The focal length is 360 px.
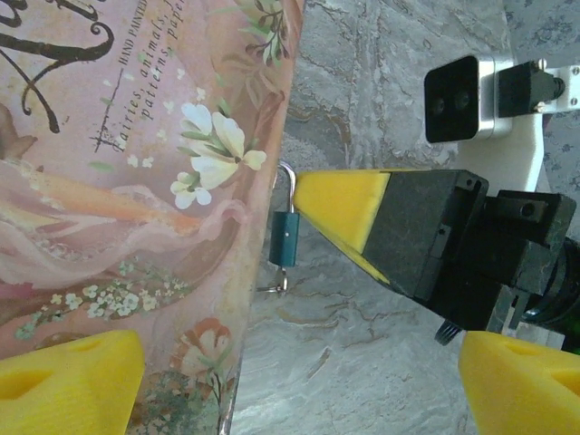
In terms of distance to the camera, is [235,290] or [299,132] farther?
[299,132]

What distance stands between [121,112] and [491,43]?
52.0 cm

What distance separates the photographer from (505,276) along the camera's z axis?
14.0 cm

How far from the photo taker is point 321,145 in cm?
26.4

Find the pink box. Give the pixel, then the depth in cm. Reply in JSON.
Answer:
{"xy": [136, 181], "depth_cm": 10.1}

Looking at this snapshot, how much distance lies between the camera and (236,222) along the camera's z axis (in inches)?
4.71

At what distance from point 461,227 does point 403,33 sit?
0.870 ft

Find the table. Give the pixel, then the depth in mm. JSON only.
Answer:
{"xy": [381, 109], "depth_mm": 311}

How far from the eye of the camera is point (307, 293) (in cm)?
23.7

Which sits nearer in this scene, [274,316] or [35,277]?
[35,277]

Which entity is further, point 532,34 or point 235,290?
point 532,34

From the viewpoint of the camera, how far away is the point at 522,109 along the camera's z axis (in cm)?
16.2

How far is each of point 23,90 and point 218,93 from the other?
0.054 metres

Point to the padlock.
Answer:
(285, 237)

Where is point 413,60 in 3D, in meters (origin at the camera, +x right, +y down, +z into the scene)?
(0.119, -0.158, 0.353)

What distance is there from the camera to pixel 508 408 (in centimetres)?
7.3

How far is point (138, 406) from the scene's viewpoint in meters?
0.095

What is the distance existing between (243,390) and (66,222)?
5.92 inches

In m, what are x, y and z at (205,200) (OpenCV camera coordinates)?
(-0.028, -0.006, 0.113)

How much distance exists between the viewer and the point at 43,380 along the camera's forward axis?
67mm
